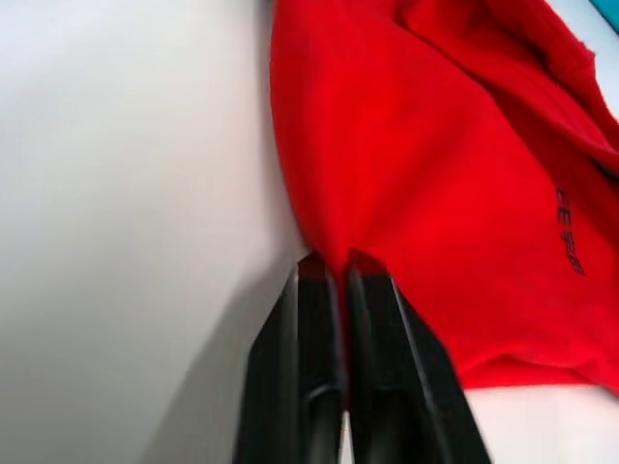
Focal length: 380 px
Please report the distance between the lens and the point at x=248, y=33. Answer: Approx. 5.4 inches
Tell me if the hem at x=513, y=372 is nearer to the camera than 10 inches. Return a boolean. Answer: True
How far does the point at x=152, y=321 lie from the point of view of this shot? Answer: Approx. 3.2 inches
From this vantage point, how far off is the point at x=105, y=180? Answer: Approx. 3.5 inches
